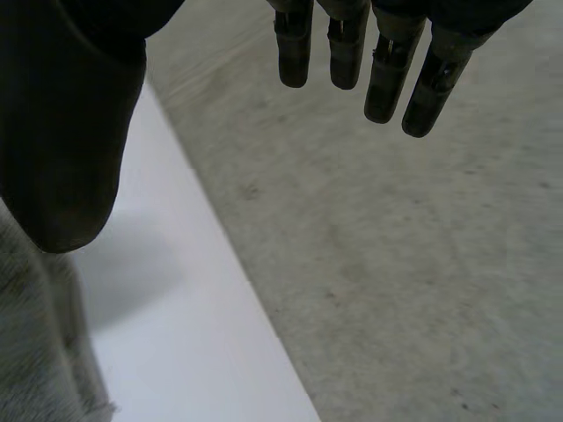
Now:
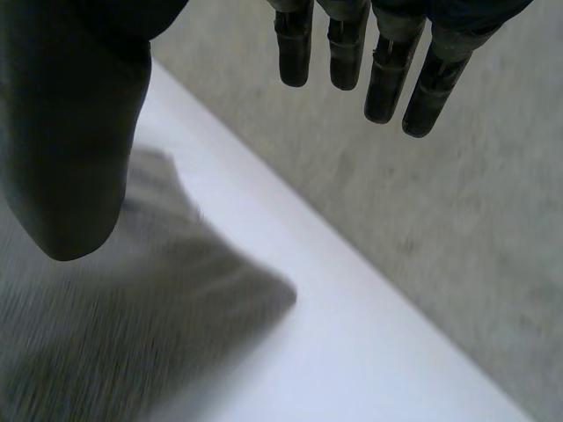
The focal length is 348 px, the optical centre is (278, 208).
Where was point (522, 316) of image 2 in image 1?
[329, 288]
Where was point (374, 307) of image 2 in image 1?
[177, 232]
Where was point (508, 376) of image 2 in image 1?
[297, 342]
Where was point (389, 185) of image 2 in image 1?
[253, 120]
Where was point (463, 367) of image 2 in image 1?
[255, 322]
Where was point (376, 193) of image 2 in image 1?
[238, 124]
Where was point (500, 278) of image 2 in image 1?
[324, 247]
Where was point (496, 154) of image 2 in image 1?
[363, 123]
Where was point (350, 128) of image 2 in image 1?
[236, 43]
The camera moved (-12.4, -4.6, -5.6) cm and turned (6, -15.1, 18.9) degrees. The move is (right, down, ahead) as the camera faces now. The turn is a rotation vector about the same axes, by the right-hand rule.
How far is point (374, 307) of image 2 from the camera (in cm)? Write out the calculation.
In image 1: (177, 232)
Lens distortion: small
With the camera's turn undone = (177, 232) rotated by (-6, 15.1, -18.9) degrees = (288, 283)
Shift in x = 288 - 374 = -86 px
Pixels from centre = 288 - 278 = 10 px
Depth = (focal length * move right - pixels from centre * move ahead) / shift = (348 * (-12.4) - 10 * (-5.6)) / (-86) = (-4315.2 - (-56)) / (-86) = -4259.2 / (-86) = 49.5 cm
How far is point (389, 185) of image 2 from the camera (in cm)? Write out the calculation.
In image 1: (253, 120)
Lens distortion: small
With the camera's turn undone = (253, 120) rotated by (-6, 15.1, -18.9) degrees = (322, 155)
Shift in x = 322 - 389 = -67 px
Pixels from centre = 322 - 278 = 44 px
Depth = (focal length * move right - pixels from centre * move ahead) / shift = (348 * (-12.4) - 44 * (-5.6)) / (-67) = (-4315.2 - (-246.4)) / (-67) = -4068.8 / (-67) = 60.7 cm
